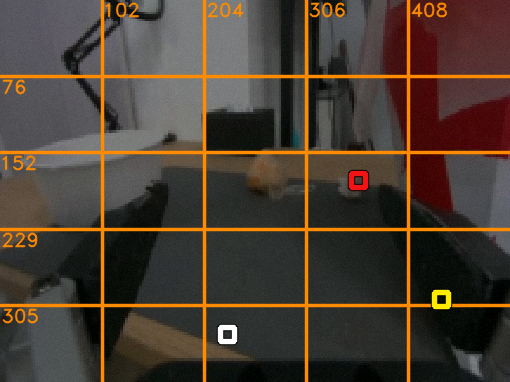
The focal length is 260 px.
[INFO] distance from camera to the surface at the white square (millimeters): 243
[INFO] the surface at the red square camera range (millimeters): 469
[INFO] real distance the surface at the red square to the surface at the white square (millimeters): 331
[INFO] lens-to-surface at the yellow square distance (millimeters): 87
